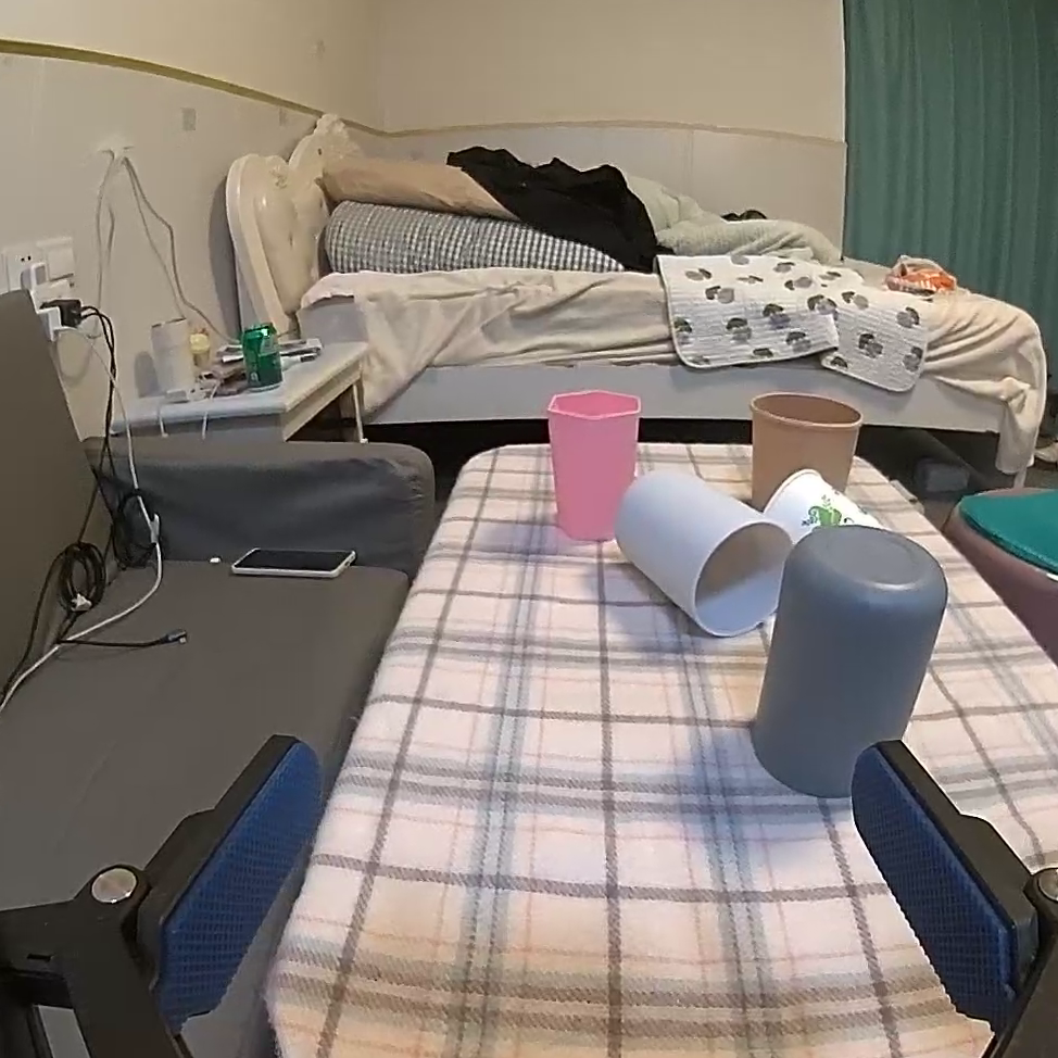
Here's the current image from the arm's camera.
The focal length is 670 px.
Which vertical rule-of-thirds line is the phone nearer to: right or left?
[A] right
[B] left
B
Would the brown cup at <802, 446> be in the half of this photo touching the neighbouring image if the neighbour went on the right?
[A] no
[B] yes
B
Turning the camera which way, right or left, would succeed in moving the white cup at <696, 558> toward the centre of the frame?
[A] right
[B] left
A
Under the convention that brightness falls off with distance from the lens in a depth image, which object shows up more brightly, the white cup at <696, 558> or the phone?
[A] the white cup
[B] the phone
A
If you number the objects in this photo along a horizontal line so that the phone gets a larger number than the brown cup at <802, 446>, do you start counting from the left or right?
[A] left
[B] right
B
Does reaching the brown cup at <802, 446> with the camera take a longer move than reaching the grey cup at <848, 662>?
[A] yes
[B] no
A
